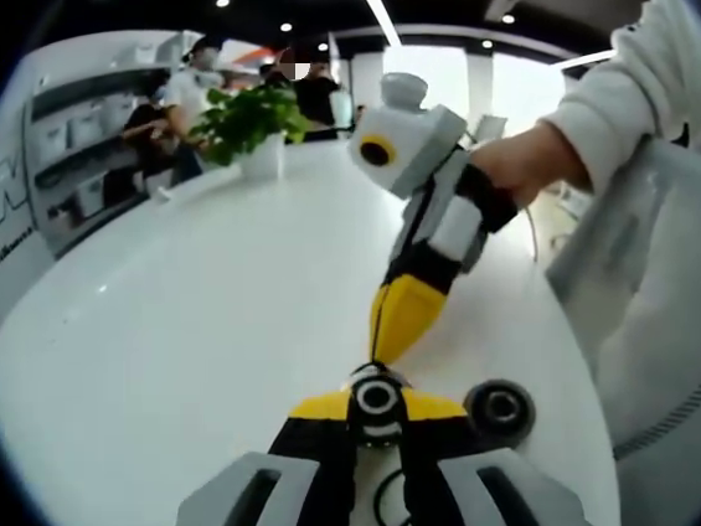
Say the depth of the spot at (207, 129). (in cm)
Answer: Around 60 centimetres.
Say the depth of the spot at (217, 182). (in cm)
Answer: Around 82 centimetres.
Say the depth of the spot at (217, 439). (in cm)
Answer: Around 11 centimetres.
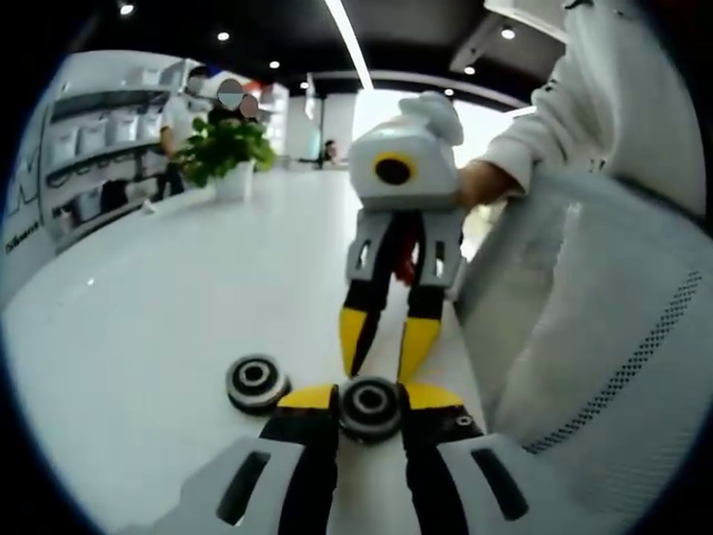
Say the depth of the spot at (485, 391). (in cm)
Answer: Around 17 centimetres.
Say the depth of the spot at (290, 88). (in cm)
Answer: Around 370 centimetres.
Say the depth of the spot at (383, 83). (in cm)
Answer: Around 383 centimetres.
